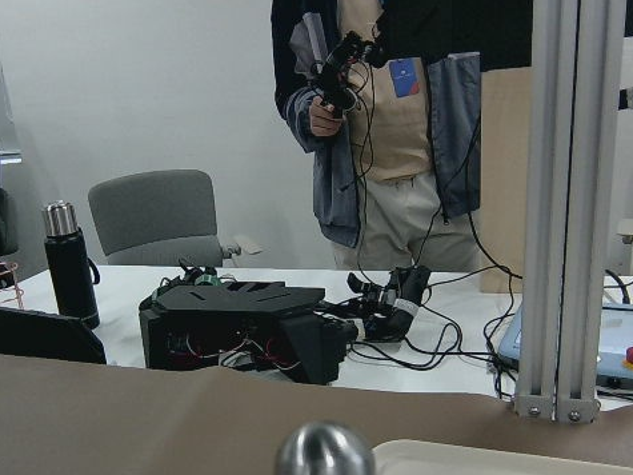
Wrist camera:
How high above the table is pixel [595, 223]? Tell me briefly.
Its height is 0.181 metres.
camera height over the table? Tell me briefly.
It's 0.326 metres up.
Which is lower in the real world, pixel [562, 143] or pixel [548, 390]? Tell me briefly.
Pixel [548, 390] is lower.
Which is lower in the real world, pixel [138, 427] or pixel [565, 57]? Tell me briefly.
Pixel [138, 427] is lower.
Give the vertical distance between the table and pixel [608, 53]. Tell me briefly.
Its height is 0.308 metres.
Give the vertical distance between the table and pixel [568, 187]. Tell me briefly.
Its height is 0.210 metres.
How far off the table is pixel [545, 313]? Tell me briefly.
Its height is 0.102 metres.
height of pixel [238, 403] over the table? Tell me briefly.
It's 0.000 metres up.
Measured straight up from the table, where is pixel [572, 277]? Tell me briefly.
Its height is 0.136 metres.
